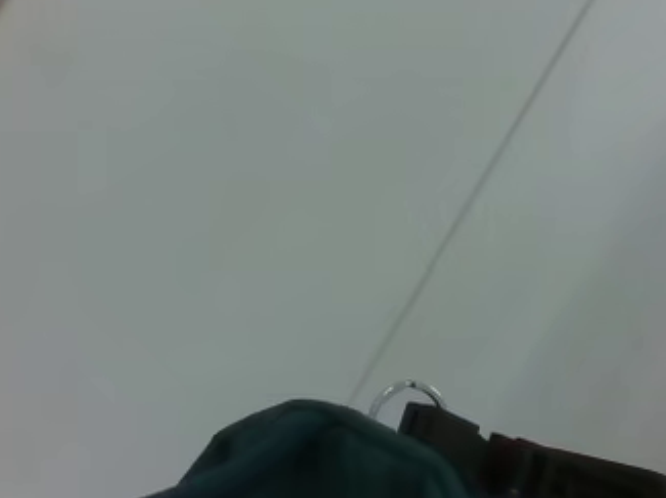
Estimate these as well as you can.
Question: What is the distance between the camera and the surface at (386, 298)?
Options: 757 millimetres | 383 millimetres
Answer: 757 millimetres

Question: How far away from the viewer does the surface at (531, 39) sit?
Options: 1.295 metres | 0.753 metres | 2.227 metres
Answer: 0.753 metres

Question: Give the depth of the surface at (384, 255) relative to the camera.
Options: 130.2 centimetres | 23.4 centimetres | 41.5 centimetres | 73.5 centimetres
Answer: 73.5 centimetres

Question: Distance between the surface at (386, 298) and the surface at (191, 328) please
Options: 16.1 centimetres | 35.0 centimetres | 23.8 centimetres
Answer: 16.1 centimetres

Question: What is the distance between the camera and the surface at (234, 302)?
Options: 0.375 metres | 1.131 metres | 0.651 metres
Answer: 0.651 metres

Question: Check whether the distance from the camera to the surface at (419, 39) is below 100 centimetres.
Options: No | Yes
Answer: Yes

